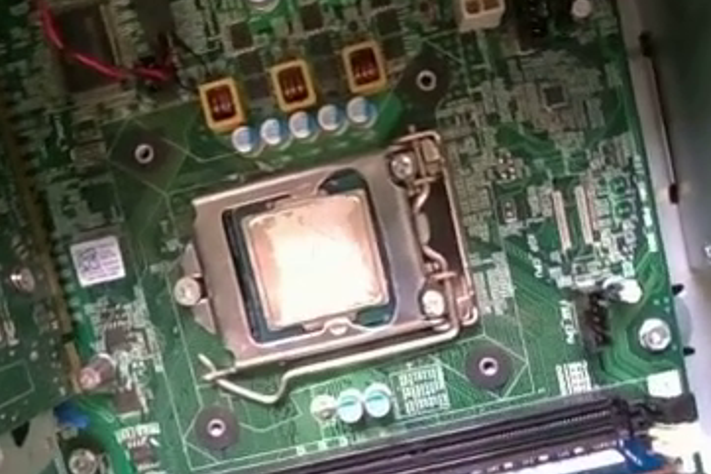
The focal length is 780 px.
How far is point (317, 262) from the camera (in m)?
0.199
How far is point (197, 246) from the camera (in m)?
0.202
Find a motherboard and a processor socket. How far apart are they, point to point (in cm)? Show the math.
Motherboard: at (240, 174), depth ≈ 20.1 cm
Processor socket: at (336, 258), depth ≈ 19.9 cm
Offset in the image plane ≈ 3.3 cm
Depth offset = 20.1 - 19.9 = 0.2 cm
Distance = √(offset in the image plane² + depth offset²) = √(3.3² + 0.2²) = 3.3 cm
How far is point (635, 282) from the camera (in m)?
0.199
